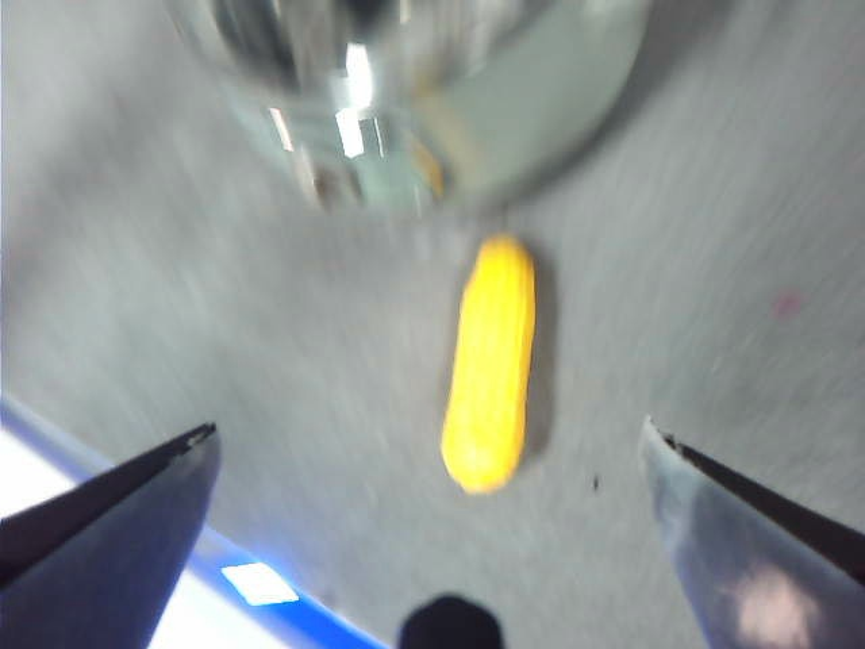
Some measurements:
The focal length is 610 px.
<question>The corn at pixel (491,361) — how wide is it in reality?</question>
<answer>4.1 cm, roughly.</answer>
<question>Need the corn at pixel (491,361)'s length.</question>
<answer>That's around 14.2 cm.</answer>
<question>For this photo, is the corn at pixel (491,361) or the pot at pixel (419,81) closer to the camera?</question>
<answer>The pot.</answer>
<question>I need the actual distance from the pot at pixel (419,81) to the corn at pixel (491,361), not the on-screen one.</question>
<answer>approx 13.7 cm</answer>
